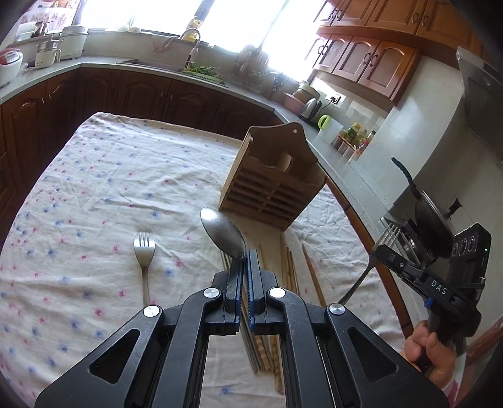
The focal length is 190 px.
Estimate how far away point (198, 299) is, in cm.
7.0
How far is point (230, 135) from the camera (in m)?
1.319
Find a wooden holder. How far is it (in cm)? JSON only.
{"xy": [275, 176], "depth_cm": 29.8}
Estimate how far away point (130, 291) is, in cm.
18.1
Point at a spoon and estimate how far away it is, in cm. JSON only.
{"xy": [222, 231], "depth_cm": 11.1}
